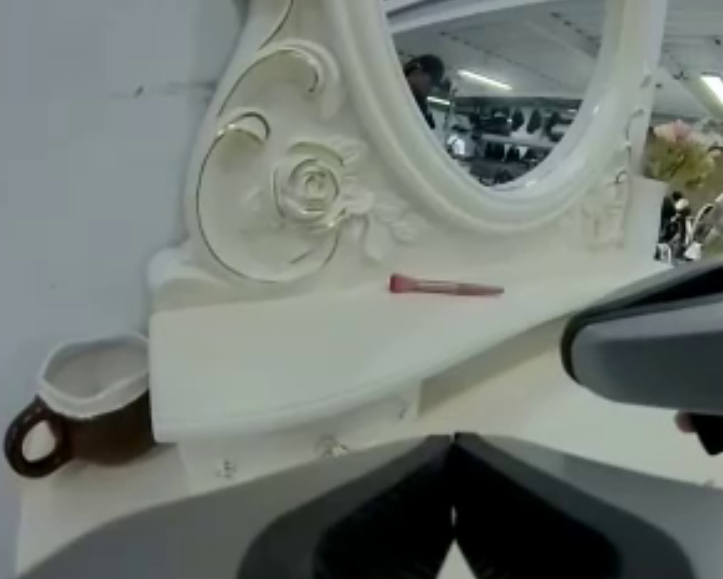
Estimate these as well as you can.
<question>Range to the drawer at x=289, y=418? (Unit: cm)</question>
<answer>approx. 20.4 cm</answer>
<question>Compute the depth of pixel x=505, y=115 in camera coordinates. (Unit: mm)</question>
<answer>approx. 3365 mm</answer>
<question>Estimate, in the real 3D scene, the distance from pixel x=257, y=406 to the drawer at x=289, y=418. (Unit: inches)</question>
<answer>approx. 0.7 in</answer>
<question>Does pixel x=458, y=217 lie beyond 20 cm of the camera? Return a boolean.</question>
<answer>true</answer>
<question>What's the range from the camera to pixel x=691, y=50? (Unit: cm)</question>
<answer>approx. 235.0 cm</answer>
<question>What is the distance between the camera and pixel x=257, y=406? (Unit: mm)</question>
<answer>approx. 203 mm</answer>
